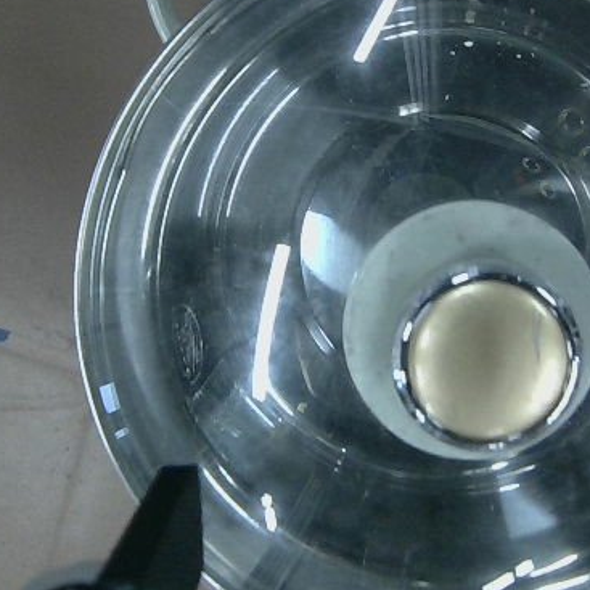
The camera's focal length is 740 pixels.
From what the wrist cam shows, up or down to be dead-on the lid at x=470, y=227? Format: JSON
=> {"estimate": "up"}
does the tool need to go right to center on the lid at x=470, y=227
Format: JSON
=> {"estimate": true}
